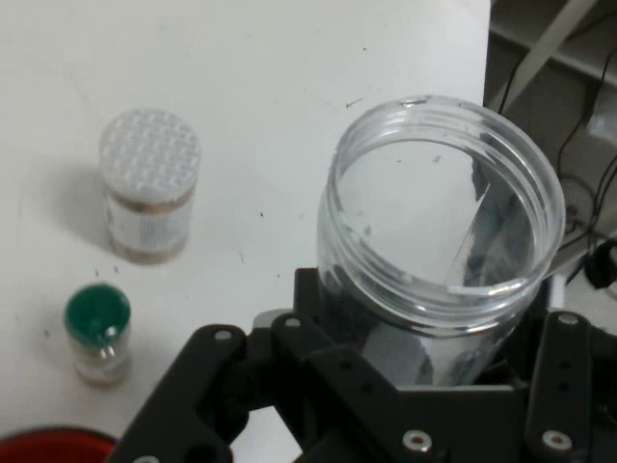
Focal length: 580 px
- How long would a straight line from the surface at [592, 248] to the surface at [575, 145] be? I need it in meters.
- 0.777 meters
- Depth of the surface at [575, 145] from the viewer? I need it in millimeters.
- 1428 millimeters
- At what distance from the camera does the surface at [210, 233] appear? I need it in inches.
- 19.4 inches
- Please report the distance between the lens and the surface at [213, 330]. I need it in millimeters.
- 143 millimeters
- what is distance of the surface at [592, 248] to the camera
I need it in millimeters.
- 743 millimeters
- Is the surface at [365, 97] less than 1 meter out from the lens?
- yes
